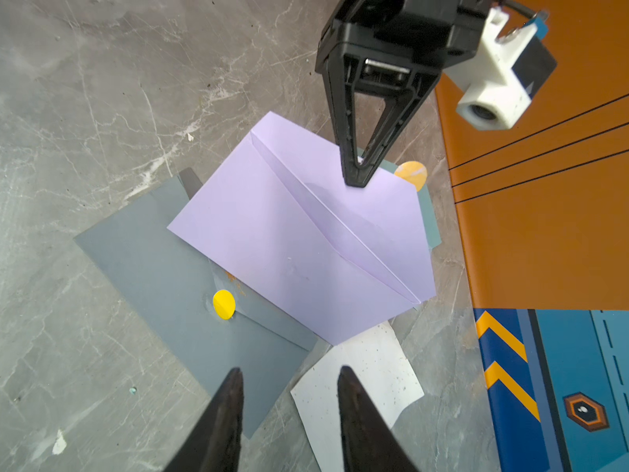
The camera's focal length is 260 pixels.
Operator: To help a person at the camera spot the grey envelope at (159, 266), should I tell them it's right or left of the lavender envelope at (301, 245)?
Robot: Left.
Operator: Assuming the lens faces south, is the grey envelope at (159, 266) west or east of the lavender envelope at (301, 245)?
Robot: East.
